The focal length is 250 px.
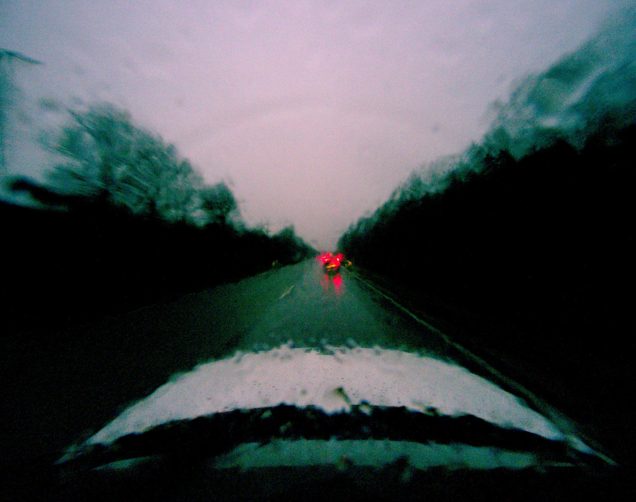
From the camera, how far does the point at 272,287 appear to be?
12.5 metres

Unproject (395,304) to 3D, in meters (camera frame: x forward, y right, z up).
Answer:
(7.81, 2.44, -1.66)

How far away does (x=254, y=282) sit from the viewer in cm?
1460

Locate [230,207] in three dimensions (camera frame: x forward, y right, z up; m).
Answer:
(34.14, -11.80, 5.79)

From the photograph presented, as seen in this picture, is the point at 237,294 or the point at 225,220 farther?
the point at 225,220

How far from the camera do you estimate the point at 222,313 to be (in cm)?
678

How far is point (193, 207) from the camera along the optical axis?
2070 cm

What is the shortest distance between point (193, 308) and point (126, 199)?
14.0 meters

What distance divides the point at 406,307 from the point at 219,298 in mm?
6518

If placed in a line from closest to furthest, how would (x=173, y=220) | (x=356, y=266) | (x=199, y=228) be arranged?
(x=173, y=220) → (x=199, y=228) → (x=356, y=266)

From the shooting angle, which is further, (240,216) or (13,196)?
(240,216)

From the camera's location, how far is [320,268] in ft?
77.9

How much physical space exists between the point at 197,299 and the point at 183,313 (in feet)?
7.63

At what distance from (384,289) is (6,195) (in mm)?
15545

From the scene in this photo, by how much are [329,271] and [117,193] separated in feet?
56.5

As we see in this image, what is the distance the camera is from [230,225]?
32.1 metres

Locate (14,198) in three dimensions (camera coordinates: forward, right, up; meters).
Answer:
(10.12, -11.99, 2.04)

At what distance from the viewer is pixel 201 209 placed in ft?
80.8

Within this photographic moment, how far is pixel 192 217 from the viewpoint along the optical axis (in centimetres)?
2540

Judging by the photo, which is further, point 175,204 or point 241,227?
point 241,227

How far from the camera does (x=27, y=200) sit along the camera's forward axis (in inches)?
410

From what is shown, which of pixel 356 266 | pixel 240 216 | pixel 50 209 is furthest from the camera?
pixel 240 216

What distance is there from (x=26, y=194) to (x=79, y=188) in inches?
172
